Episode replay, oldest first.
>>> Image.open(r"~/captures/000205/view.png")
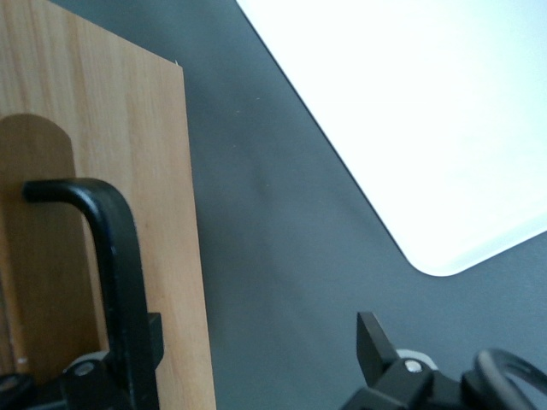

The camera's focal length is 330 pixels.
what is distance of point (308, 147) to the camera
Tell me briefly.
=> Approximately 13.9 in.
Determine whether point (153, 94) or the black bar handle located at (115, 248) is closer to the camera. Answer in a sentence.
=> The black bar handle located at (115, 248) is closest.
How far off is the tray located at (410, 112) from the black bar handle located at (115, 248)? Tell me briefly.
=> Around 11.8 in, point to point.
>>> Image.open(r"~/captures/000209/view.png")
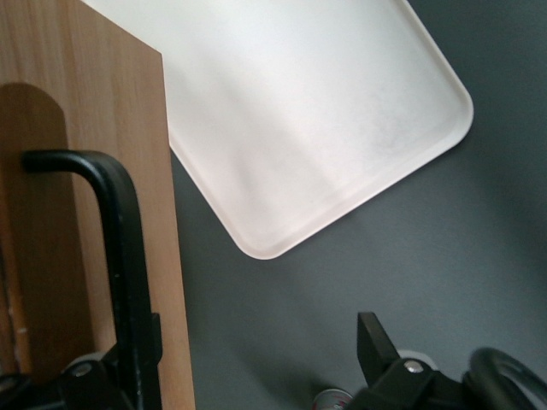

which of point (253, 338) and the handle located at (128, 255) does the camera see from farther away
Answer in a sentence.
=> It would be point (253, 338).
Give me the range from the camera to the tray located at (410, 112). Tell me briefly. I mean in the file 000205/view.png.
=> Roughly 12.5 in from the viewpoint.
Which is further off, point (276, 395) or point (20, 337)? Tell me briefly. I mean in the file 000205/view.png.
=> Point (276, 395), by depth.
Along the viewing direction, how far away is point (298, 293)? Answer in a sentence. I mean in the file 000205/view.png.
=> Its depth is about 15.1 in.
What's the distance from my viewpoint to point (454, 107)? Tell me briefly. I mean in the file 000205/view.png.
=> About 12.0 in.
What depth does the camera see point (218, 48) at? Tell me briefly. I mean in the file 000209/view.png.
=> Estimated at 13.4 in.
